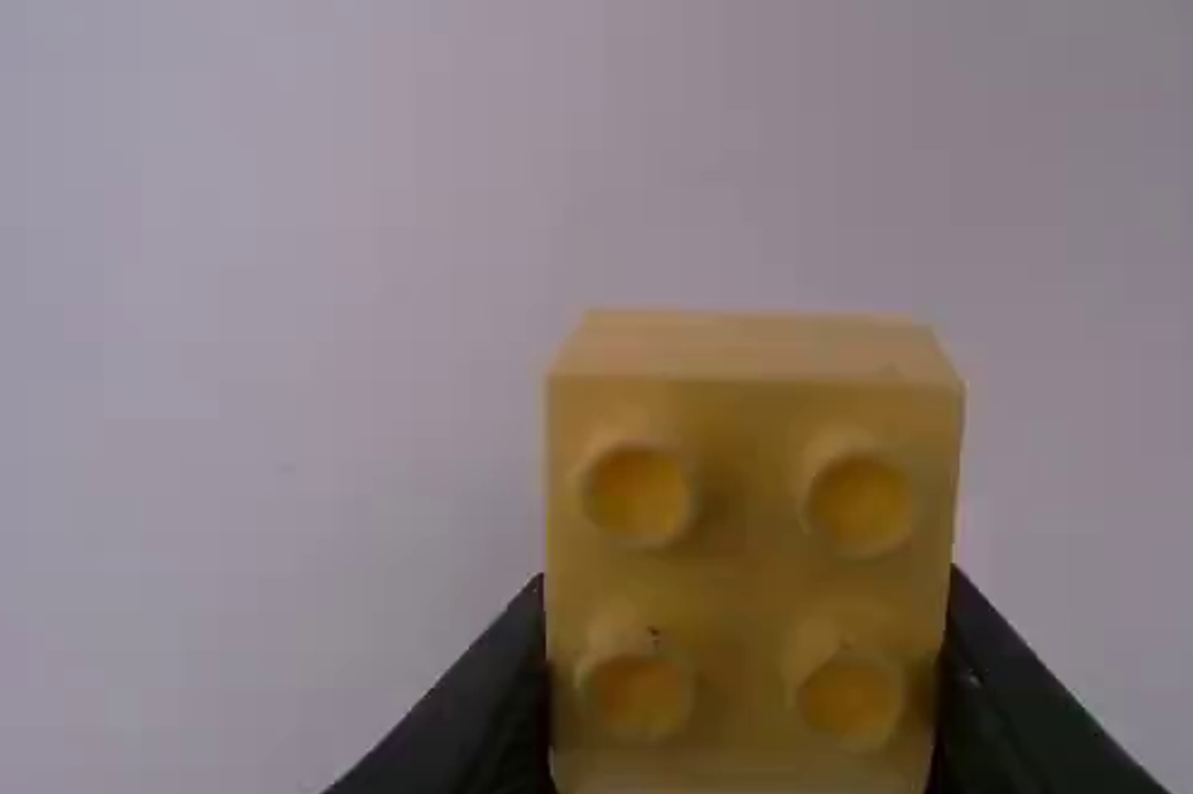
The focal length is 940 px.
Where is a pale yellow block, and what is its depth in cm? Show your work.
Pixel: (754, 470)
Edges: (549, 555), (948, 566)
Size in the image = √((948 - 549)² + (566 - 555)²) = 399 px
Actual size ≈ 3.1 cm
Depth = focal length × actual size / size in the image = 940 × 3.1 / 399 = 7.3 cm
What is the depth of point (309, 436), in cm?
23.6
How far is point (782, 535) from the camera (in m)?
0.072
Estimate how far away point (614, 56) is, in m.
0.259
